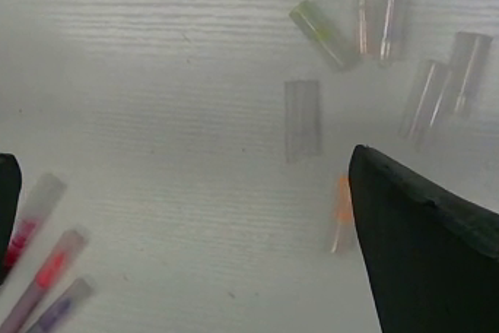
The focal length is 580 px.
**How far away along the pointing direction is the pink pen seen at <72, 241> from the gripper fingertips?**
7.4 cm

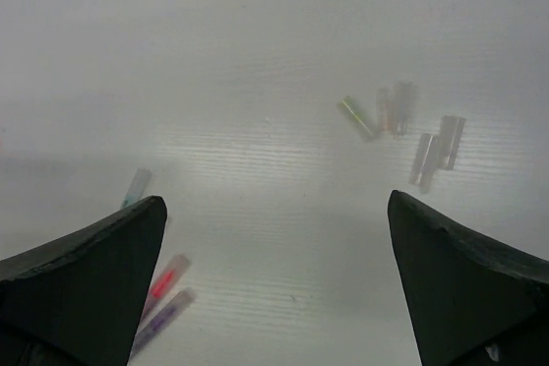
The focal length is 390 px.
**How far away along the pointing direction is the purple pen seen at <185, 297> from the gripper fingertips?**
3.6 cm

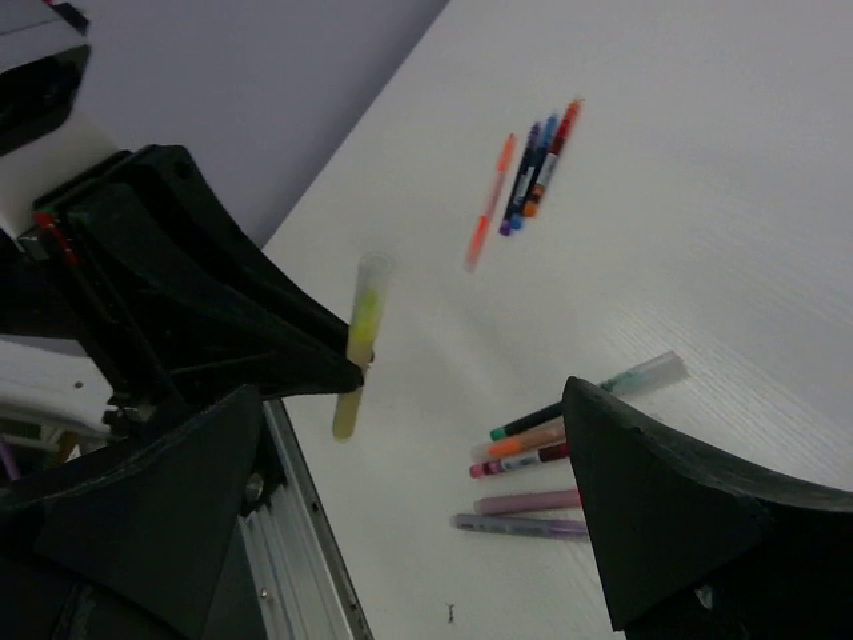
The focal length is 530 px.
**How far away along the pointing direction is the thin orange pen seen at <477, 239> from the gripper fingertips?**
28.7 cm

